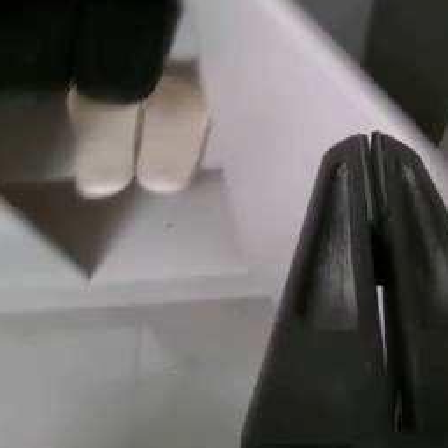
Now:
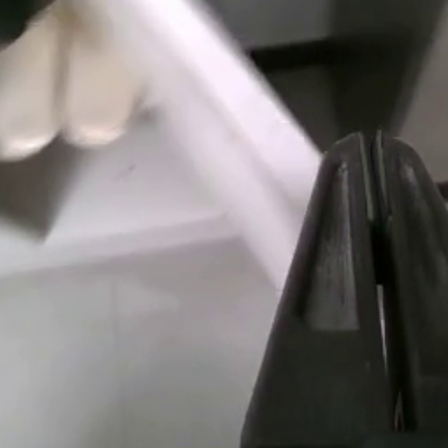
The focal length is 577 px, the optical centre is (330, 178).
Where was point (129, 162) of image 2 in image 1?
[172, 218]
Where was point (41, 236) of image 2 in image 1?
[88, 274]
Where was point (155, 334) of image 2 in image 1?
[172, 379]
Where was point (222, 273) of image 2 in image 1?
[238, 328]
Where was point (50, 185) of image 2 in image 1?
[101, 232]
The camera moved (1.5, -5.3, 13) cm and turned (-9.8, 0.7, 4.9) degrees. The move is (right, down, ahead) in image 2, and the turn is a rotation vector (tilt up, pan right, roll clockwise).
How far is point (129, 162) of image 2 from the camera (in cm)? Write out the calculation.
Match in image 1: (172, 218)
Lens distortion: small
Corrected for the turn = (172, 218) rotated by (9.8, -0.7, -4.9) degrees = (164, 133)
Parallax in x = 164 − 129 = 35 px
Pixels from centre = 164 − 330 = -166 px
Depth = (focal length × move right − pixels from centre × move ahead) / parallax = (577 × 1.5 − (-166) × 13) / 35 = (865.5 − (-2158)) / 35 = 3023.5 / 35 = 86.4 cm
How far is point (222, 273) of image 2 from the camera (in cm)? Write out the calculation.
Match in image 1: (238, 328)
Lens distortion: small
Corrected for the turn = (238, 328) rotated by (9.8, -0.7, -4.9) degrees = (242, 234)
Parallax in y = 234 − 273 = -39 px
Pixels from centre = 234 − 178 = 56 px
Depth = (focal length × move down − pixels from centre × move ahead) / parallax = (577 × (-5.3) − 56 × 13) / (-39) = (-3058.1 − 728) / (-39) = -3786.1 / (-39) = 97.1 cm
